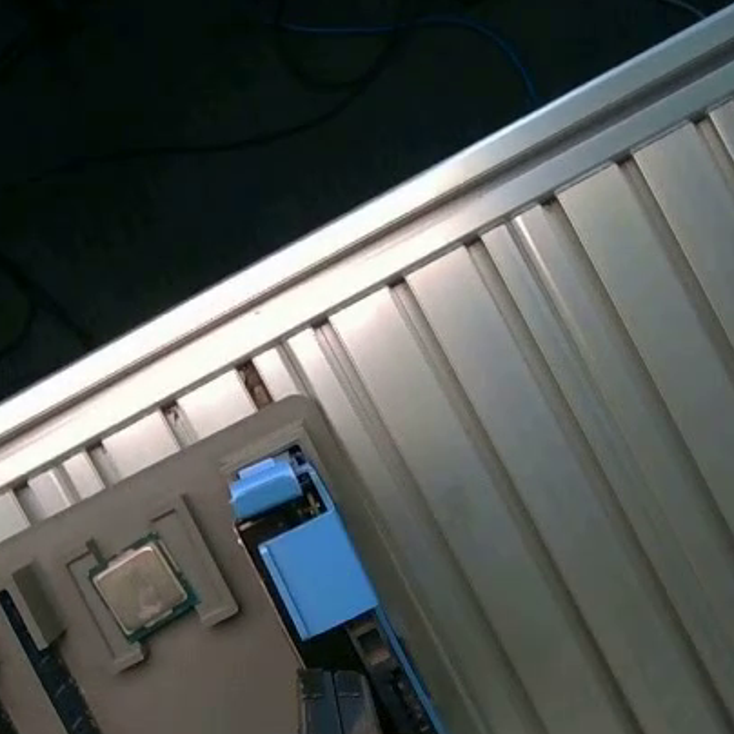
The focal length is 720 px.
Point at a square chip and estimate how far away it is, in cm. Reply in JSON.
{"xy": [140, 587], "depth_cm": 31.6}
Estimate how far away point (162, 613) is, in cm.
31.7
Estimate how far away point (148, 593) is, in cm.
31.6
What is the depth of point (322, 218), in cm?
115.3
